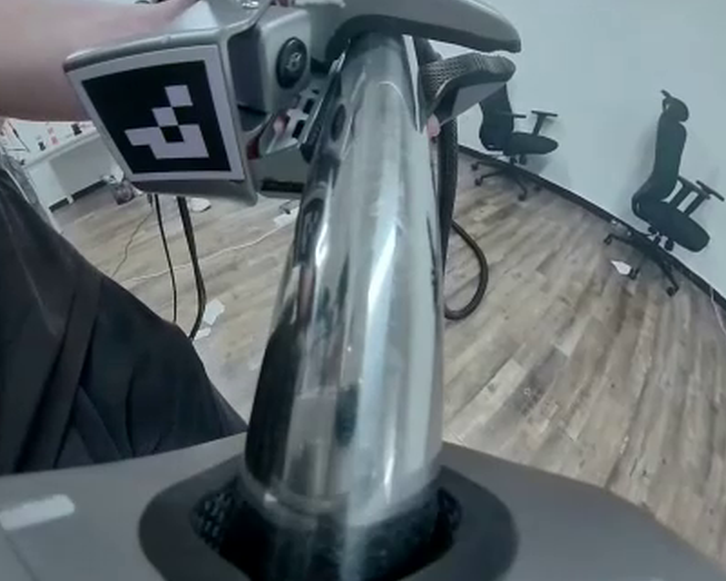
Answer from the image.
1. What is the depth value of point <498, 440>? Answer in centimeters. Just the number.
82.2
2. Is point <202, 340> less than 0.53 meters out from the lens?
no
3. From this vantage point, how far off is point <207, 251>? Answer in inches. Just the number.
58.7
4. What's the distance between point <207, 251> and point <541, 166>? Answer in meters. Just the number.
2.867
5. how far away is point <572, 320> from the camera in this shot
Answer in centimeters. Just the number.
119.6
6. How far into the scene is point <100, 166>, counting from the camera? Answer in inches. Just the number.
87.4
